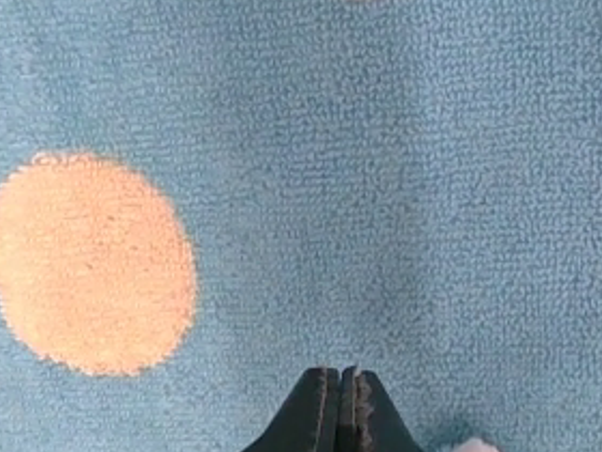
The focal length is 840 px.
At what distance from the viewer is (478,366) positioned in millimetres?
158

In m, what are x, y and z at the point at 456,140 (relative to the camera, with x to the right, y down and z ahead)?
(0.027, -0.015, 0.146)

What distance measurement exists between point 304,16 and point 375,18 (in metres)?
0.01

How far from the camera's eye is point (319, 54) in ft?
0.48

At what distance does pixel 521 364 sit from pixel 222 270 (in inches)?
2.35

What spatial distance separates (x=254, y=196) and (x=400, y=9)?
0.04m

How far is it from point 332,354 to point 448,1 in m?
0.07

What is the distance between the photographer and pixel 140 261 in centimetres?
16.6

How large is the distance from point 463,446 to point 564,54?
75 millimetres

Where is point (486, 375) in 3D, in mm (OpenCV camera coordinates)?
(36, 29, 158)

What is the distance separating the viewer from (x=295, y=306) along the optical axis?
162 millimetres

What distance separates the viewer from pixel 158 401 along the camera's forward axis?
6.91 inches

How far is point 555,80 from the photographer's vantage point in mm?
140

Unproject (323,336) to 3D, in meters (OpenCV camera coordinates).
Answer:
(0.004, 0.022, 0.163)

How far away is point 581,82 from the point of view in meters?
0.14

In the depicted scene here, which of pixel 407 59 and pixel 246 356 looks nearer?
pixel 407 59

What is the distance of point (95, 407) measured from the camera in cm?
17.9

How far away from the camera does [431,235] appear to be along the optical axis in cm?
15.2
